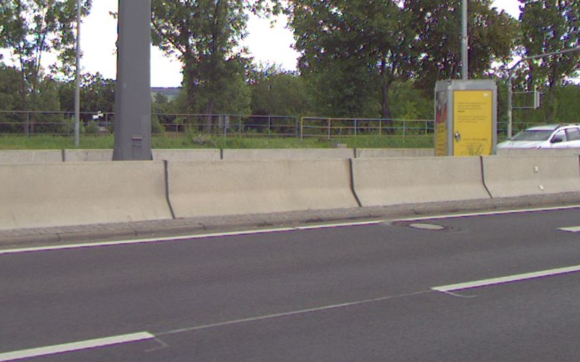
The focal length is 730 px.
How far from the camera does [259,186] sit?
1079 cm

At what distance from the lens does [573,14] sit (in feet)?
163

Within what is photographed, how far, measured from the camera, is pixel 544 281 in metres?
7.45

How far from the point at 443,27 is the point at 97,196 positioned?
43908mm

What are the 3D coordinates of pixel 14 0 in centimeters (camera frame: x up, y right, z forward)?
(883, -1398, 3479)

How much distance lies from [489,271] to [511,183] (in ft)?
25.8

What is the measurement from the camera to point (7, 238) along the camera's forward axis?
24.9 ft

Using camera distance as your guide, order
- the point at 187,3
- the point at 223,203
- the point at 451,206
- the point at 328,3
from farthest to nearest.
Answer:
the point at 328,3 → the point at 187,3 → the point at 451,206 → the point at 223,203

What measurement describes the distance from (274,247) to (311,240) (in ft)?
2.22

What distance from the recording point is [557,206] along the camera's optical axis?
523 inches

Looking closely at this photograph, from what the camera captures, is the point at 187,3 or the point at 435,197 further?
the point at 187,3

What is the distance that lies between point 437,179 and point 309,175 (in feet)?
10.1

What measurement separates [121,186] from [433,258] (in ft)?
12.5

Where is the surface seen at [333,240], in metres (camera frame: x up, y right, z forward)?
(-0.66, 0.47, 8.90)

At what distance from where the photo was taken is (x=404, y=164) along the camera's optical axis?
13.0 meters

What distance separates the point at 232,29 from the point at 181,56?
10.6 ft

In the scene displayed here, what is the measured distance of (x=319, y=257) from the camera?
7749mm

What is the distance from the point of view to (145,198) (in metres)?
9.41

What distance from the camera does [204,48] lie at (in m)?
38.4

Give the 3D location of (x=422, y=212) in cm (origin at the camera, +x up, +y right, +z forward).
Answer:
(-44, 191, 1163)

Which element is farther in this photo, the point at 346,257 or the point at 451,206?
the point at 451,206

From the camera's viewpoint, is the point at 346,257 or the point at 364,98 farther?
the point at 364,98

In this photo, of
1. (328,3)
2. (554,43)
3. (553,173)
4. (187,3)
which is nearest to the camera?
(553,173)
